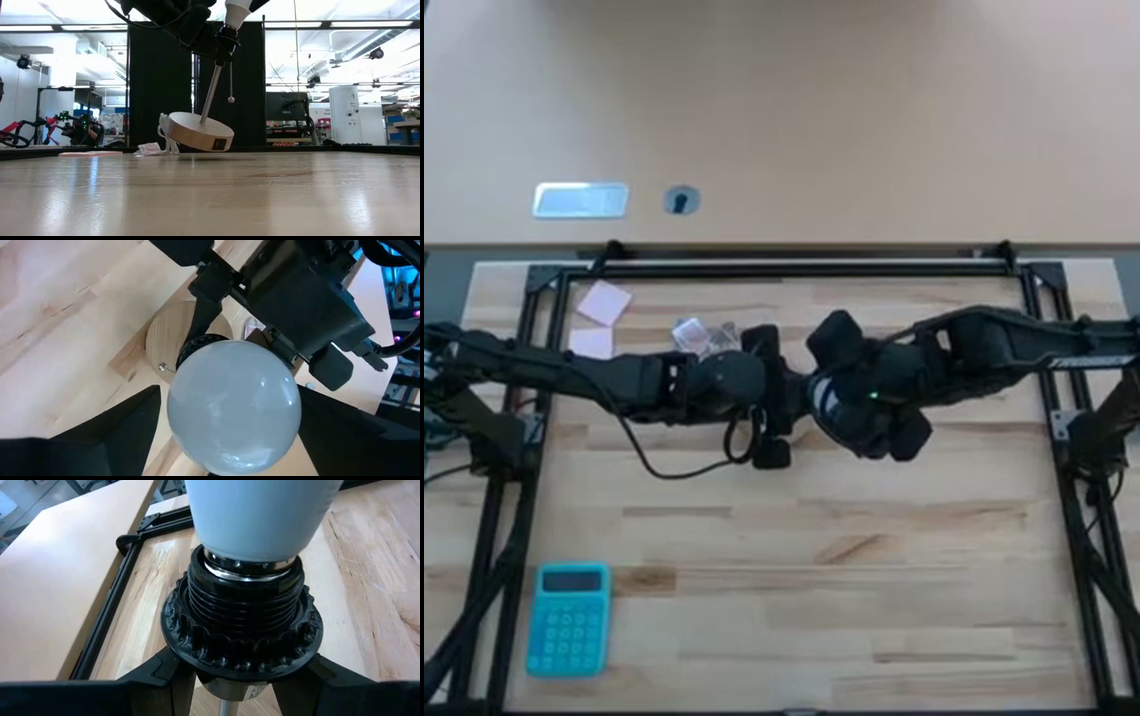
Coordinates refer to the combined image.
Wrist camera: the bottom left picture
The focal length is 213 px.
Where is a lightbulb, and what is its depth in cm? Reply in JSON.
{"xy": [258, 513], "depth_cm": 4.6}
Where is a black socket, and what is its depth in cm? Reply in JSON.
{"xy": [244, 627], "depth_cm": 6.1}
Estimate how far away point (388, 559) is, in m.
0.308
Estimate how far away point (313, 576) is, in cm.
33.7
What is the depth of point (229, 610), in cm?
5.9
